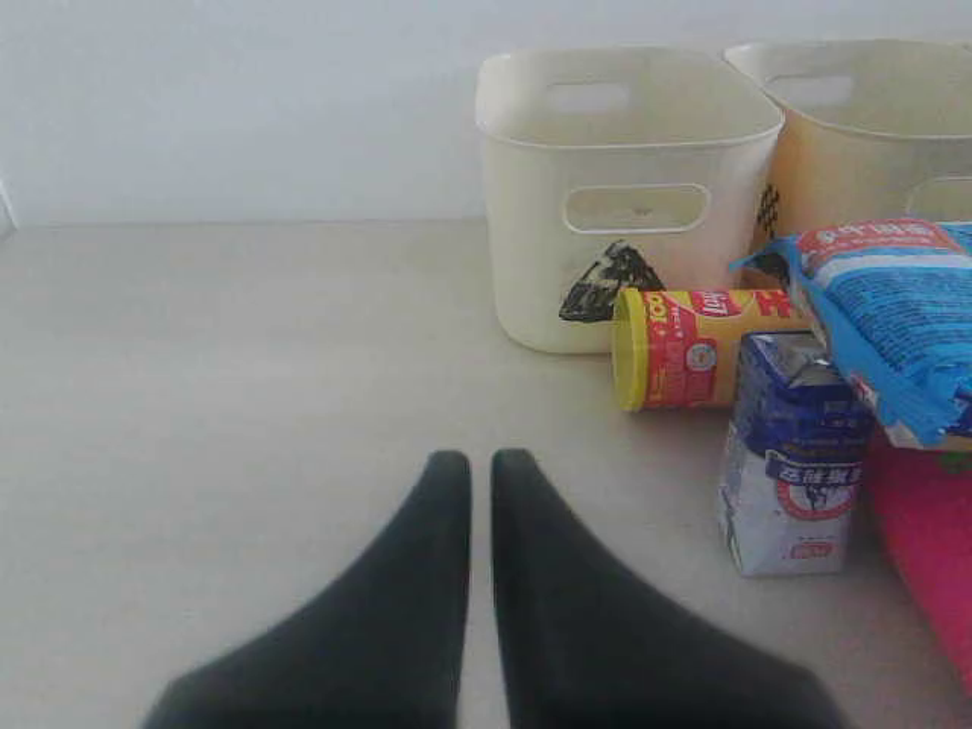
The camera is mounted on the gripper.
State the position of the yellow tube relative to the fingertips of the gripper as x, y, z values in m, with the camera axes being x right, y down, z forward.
(0.118, -0.024, 0.282)
